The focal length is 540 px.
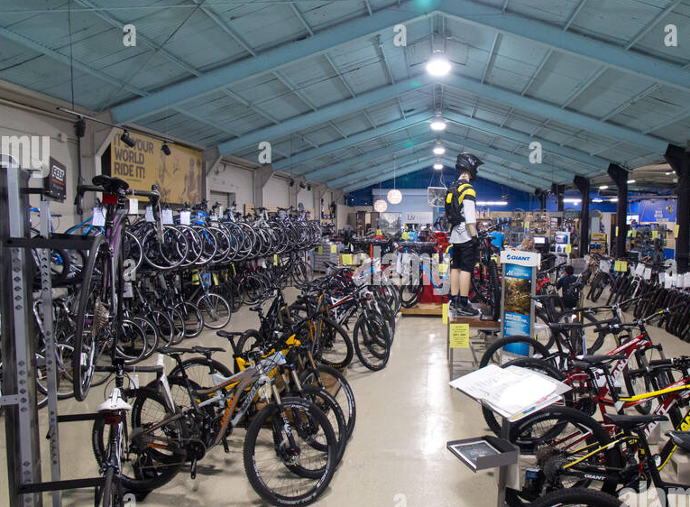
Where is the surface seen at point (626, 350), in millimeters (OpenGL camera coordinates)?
(1852, -637, -3316)

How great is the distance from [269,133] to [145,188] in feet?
11.3

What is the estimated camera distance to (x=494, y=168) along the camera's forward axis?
79.1 ft

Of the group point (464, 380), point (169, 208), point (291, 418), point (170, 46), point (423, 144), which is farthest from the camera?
point (423, 144)

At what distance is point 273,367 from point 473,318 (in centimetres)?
272

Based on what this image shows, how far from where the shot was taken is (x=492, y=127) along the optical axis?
15254 millimetres

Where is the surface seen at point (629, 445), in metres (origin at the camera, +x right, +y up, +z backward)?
(1.27, -0.85, -2.21)

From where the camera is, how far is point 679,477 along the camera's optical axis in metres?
2.36

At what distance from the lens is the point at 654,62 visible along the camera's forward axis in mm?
6955

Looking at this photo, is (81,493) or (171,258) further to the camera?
(171,258)

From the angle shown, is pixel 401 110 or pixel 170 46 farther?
pixel 401 110

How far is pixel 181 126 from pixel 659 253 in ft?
37.1

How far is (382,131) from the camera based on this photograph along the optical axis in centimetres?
1642

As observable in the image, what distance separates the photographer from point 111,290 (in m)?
4.16

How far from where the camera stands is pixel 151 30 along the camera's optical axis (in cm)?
656

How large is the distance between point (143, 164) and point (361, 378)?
5978 mm

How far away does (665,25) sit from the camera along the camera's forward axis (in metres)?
6.08

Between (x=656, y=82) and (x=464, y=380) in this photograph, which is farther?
(x=656, y=82)

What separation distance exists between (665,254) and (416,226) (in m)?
7.88

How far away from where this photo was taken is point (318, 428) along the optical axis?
123 inches

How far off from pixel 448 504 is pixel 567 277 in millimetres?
5694

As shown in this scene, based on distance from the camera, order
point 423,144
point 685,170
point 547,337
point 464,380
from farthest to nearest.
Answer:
1. point 423,144
2. point 685,170
3. point 547,337
4. point 464,380

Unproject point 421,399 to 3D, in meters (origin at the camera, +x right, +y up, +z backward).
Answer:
(0.71, -1.33, -4.73)
